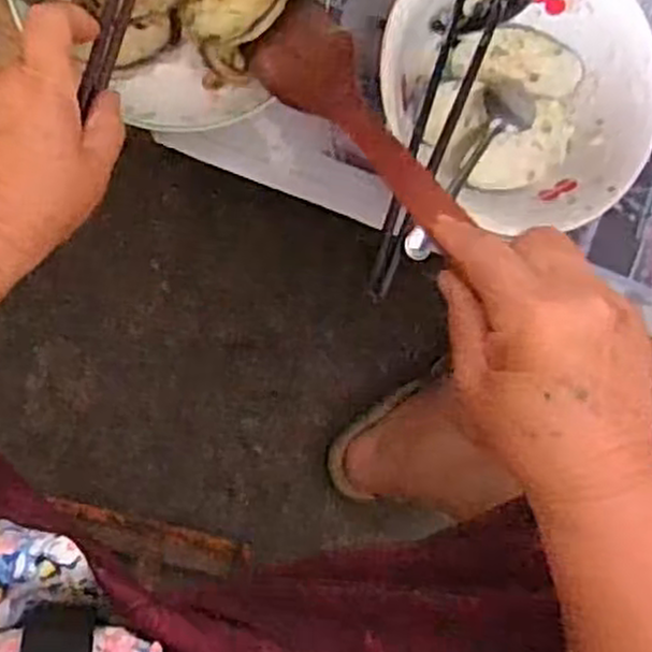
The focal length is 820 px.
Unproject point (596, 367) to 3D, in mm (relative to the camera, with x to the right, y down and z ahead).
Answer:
(110, 17, 348)

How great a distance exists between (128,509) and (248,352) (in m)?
0.194

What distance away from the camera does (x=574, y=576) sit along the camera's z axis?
0.358 meters

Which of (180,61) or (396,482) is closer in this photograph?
(180,61)

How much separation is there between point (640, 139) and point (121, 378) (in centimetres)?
50.0

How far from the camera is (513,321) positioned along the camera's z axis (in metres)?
0.352

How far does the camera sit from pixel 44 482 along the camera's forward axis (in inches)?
30.02

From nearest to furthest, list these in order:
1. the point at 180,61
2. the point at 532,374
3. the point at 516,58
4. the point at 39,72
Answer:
the point at 532,374, the point at 39,72, the point at 180,61, the point at 516,58

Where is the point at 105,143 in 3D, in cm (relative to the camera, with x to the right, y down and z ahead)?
(-11.7, -9.7, 42.6)

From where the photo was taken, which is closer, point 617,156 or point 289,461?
point 617,156

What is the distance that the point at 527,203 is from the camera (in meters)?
0.565

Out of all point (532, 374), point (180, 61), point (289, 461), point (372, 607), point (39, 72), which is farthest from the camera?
point (289, 461)

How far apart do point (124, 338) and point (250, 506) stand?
0.209 meters

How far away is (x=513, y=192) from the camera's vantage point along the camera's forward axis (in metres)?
0.574

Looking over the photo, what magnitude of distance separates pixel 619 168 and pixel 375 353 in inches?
12.65

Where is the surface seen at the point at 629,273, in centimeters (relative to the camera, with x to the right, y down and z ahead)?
(22.5, -3.9, 63.4)

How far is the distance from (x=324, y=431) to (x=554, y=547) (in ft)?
1.550

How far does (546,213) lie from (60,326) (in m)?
0.457

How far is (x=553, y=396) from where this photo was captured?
34.6cm

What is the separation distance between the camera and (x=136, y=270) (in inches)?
31.04

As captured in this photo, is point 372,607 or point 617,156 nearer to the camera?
point 372,607

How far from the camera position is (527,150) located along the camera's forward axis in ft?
1.911

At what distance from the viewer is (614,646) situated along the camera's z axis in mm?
350
